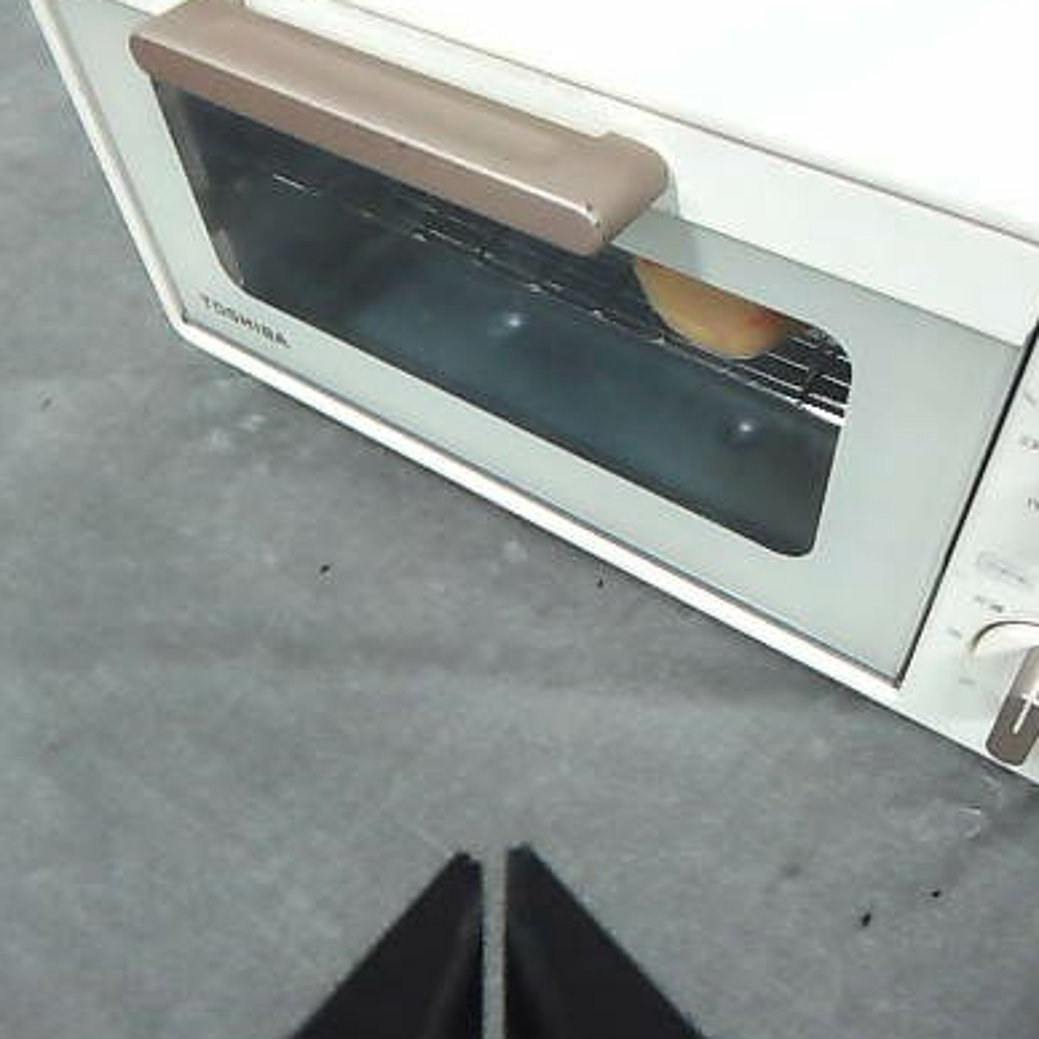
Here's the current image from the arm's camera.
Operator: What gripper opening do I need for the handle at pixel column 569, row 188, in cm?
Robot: 2.4 cm
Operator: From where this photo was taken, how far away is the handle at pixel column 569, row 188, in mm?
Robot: 244 mm
